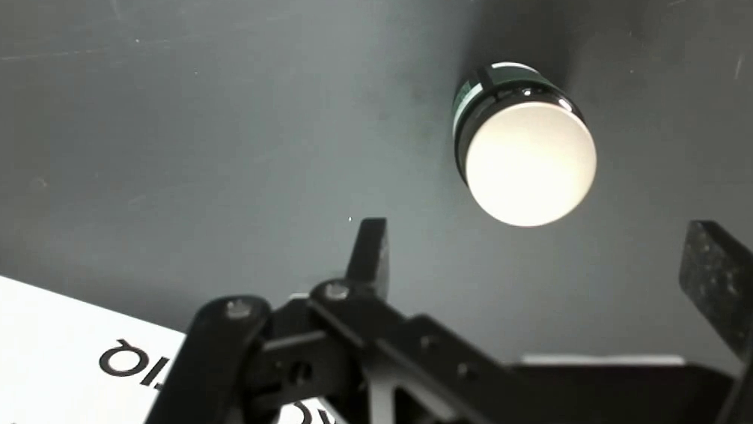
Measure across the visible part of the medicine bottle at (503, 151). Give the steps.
Physical size ≈ 5.5 cm
Edge pixels: (459, 172), (582, 115)
Size in pixels = √((582 − 459)² + (172 − 115)²) = 136 px
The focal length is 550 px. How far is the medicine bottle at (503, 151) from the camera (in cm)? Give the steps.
Distance = focal length × physical size / size in pixels = 550 × 5.5 / 136 = 22.2 cm
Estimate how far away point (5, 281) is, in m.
0.386
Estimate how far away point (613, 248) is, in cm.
37.1
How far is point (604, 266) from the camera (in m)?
0.375
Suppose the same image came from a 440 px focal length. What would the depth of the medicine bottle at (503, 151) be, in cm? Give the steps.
Distance = focal length × physical size / size in pixels = 440 × 5.5 / 136 = 17.8 cm
